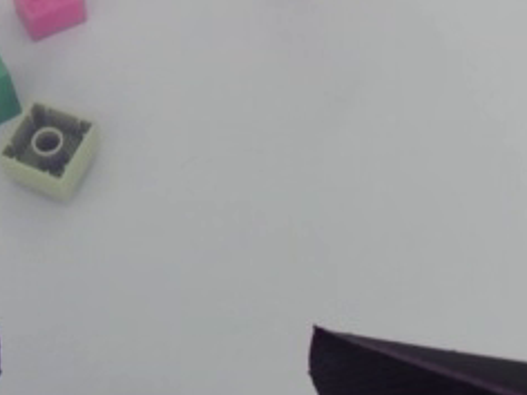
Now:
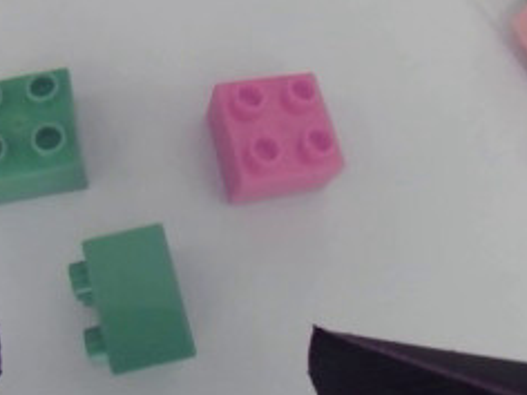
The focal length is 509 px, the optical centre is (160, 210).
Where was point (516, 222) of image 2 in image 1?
[229, 6]
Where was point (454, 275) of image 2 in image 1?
[184, 40]
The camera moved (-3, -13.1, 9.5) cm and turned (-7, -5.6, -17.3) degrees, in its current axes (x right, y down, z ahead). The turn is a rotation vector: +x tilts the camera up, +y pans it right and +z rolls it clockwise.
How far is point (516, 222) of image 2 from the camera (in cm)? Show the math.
In image 1: (229, 6)
Lens distortion: too large to triangulate
Depth ~ 15.4 cm
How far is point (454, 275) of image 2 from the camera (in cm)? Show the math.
In image 1: (184, 40)
Lens distortion: too large to triangulate
Depth ~ 14.8 cm
